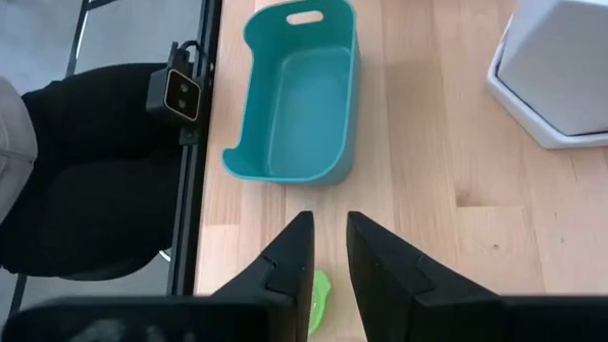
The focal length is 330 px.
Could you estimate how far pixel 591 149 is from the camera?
0.224 m

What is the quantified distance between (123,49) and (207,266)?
1.492m

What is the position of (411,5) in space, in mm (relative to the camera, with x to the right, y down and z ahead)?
(100, -153, 301)

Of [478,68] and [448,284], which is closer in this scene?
[448,284]

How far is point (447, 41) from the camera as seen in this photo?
0.280m

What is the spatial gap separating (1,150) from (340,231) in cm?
44.3

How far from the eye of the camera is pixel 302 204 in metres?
0.294

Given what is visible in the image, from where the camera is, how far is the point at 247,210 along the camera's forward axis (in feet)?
1.027

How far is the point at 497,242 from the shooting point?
0.231m

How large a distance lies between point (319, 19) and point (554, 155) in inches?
8.41

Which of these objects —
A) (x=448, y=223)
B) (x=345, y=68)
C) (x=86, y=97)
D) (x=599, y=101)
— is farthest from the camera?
(x=86, y=97)

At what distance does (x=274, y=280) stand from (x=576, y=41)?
165 millimetres

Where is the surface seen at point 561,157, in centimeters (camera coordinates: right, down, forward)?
(18.1, -0.9, 22.9)

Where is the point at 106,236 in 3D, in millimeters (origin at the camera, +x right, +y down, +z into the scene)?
(-274, 90, 456)

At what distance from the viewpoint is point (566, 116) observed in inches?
7.80

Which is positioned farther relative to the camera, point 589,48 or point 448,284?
point 589,48

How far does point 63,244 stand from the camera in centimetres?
44.8

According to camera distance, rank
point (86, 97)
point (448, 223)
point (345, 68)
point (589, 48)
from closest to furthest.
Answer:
point (589, 48) → point (448, 223) → point (345, 68) → point (86, 97)

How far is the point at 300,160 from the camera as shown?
0.992 feet

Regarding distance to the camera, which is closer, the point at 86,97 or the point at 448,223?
the point at 448,223

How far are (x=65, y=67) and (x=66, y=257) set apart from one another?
5.033ft

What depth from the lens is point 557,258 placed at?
0.216 m

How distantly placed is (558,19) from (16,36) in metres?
2.514
